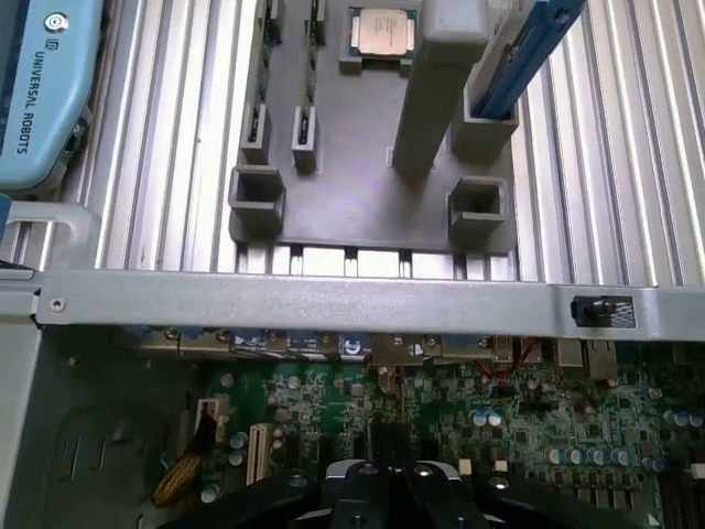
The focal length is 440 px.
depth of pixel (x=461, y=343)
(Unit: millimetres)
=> 166 mm.
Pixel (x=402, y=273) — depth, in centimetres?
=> 31.2 cm.
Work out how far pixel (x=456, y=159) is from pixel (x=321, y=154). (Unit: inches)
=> 4.1 in.
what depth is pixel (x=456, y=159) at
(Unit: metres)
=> 0.330 m.
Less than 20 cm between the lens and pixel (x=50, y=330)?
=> Yes.
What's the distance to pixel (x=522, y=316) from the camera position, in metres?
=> 0.130 m.
